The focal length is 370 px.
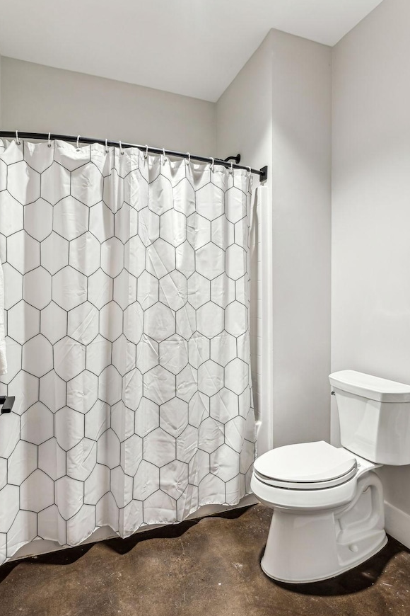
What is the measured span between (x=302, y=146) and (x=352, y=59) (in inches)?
19.6

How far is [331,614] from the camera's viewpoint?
4.35 feet

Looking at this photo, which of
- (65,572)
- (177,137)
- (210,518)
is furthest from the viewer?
(177,137)

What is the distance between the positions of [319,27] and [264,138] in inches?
24.4

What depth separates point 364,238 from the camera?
6.20ft

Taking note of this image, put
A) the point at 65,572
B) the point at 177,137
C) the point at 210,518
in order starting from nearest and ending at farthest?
the point at 65,572
the point at 210,518
the point at 177,137

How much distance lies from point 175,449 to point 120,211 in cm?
116

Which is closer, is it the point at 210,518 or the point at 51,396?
the point at 51,396

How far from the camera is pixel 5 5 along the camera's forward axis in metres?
1.74

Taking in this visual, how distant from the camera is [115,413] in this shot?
1.72m

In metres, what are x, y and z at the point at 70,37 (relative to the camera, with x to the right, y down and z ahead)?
(-0.71, -1.43, 1.95)

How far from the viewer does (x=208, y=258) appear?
1898 millimetres

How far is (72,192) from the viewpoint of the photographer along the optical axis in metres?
1.61

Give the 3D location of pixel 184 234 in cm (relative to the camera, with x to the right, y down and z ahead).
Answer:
(-10, -36, 182)

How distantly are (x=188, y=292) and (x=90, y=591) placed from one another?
128 cm

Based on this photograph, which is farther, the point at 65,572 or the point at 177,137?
the point at 177,137

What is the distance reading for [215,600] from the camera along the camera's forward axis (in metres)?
1.39

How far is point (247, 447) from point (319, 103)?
1919 mm

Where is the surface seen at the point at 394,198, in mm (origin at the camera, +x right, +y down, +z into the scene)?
(873, -505, 1728)

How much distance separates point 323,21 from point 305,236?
1084 millimetres

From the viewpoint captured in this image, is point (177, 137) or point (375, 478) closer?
point (375, 478)

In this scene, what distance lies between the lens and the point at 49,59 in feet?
6.85

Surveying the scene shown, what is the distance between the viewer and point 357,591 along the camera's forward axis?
4.68 ft
